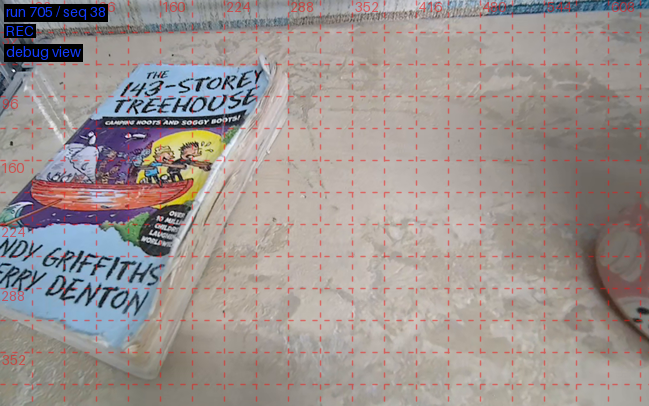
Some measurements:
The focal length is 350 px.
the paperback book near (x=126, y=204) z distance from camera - 0.176 metres
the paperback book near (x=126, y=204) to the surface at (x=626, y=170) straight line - 0.300 metres
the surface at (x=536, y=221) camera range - 0.231 metres
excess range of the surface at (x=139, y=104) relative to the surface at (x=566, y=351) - 0.051 metres
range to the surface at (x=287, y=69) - 0.311 metres
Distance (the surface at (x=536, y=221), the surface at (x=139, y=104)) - 0.260 metres
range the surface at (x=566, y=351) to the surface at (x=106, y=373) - 0.217 metres
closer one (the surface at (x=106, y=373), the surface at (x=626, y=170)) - The surface at (x=106, y=373)
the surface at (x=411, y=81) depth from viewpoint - 0.309 metres
